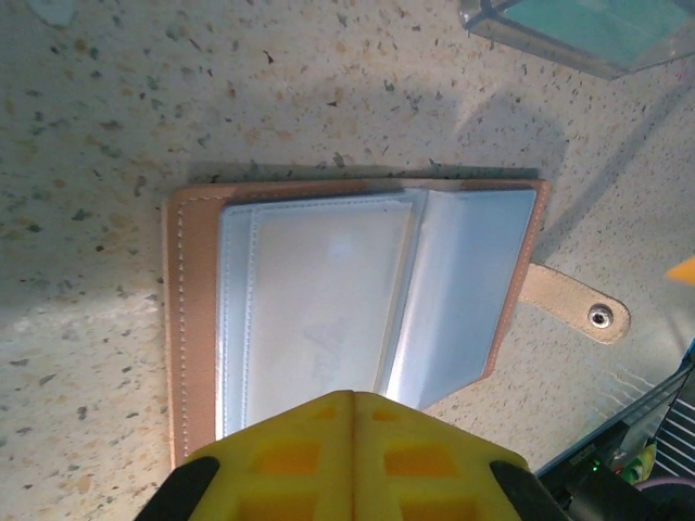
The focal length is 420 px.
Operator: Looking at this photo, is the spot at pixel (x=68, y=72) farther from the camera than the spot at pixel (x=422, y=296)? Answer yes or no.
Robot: no
